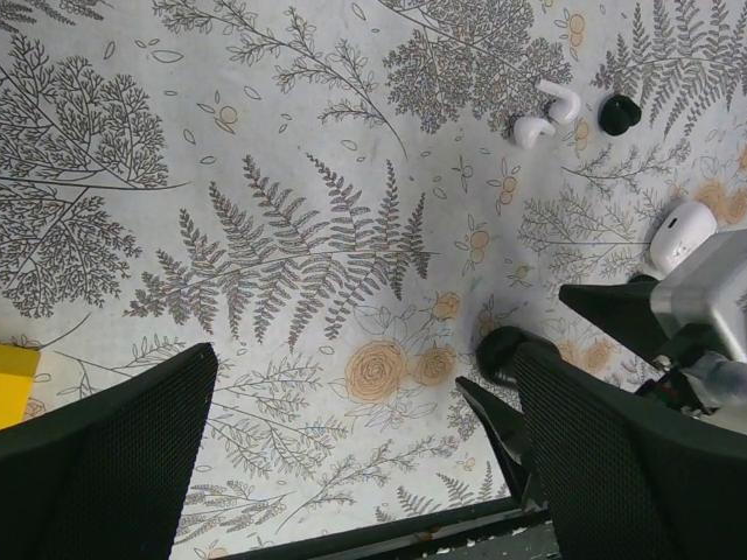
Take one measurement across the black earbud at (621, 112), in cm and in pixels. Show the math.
Real size: about 2.5 cm
Opposite edges: (604, 130), (632, 102)
Size in the image = sqrt((632 - 604)^2 + (130 - 102)^2) = 40 px
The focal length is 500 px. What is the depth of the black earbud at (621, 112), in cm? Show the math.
Distance = focal length * real size / size in the image = 500 * 2.5 / 40 = 31.2 cm
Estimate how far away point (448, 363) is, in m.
0.32
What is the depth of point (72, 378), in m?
0.22
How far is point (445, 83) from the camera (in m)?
0.26
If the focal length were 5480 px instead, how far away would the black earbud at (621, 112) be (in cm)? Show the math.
Distance = focal length * real size / size in the image = 5480 * 2.5 / 40 = 342.5 cm
